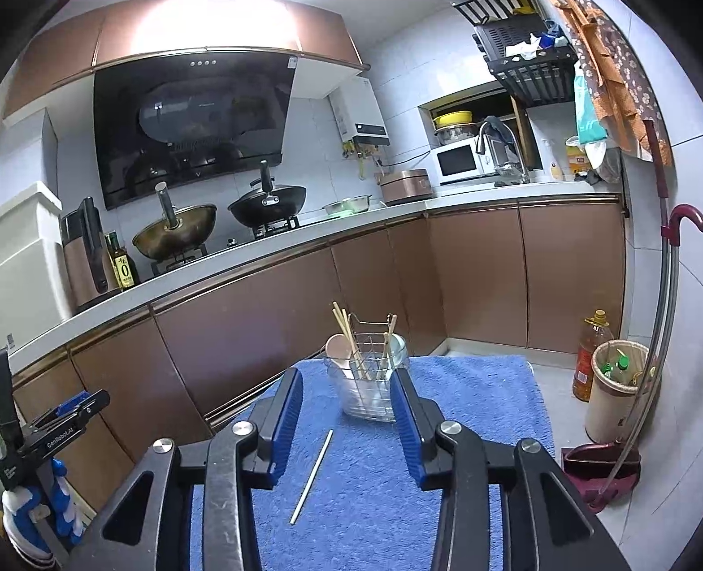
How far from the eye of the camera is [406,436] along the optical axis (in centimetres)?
8.4

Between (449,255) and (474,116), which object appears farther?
(474,116)

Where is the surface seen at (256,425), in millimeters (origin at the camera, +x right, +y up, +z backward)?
(-30, -44, -75)

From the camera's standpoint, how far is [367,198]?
1412 mm

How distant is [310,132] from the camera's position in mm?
1471

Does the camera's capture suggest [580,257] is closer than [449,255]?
Yes

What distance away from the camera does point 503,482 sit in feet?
0.192

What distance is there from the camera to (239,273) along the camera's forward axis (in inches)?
26.61

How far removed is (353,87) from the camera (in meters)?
1.483

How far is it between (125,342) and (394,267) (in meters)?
0.949

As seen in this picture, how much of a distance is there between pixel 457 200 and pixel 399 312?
55.1 cm

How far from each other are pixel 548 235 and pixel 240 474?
1.147 meters

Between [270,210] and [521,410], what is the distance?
95.9 centimetres

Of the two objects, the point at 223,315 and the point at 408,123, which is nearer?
the point at 223,315

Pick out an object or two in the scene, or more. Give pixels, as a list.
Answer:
- blue-and-white glove (59, 509)

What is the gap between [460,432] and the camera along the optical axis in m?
0.073

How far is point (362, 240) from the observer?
966mm

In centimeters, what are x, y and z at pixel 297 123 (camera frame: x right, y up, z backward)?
(-31.1, 97.2, -141.8)
